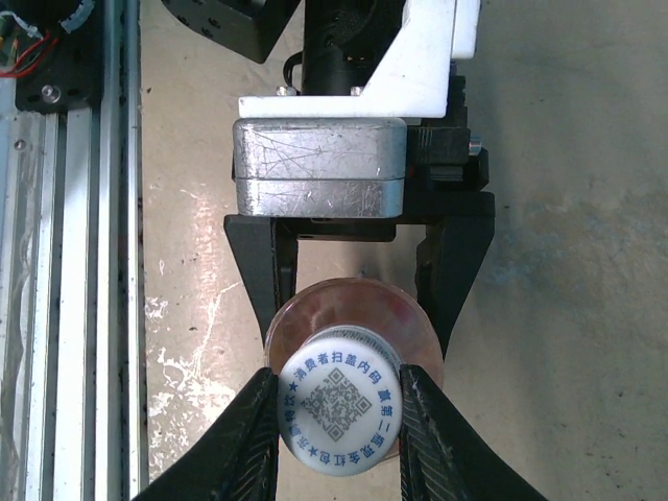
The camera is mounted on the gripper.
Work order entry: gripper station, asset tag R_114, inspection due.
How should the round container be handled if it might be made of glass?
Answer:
Grip it gently but securely
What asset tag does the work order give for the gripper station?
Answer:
R_114
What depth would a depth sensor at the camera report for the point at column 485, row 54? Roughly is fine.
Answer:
Maybe 32 centimeters.
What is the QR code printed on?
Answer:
The white cap
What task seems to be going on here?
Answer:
Two grippers are holding a capped bottle, perhaps to open it or pass it over.
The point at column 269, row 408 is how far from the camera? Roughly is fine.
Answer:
The point at column 269, row 408 sits about 8 centimeters away.
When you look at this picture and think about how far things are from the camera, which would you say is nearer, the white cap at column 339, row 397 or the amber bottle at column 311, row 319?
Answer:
Pretty sure it's the white cap.
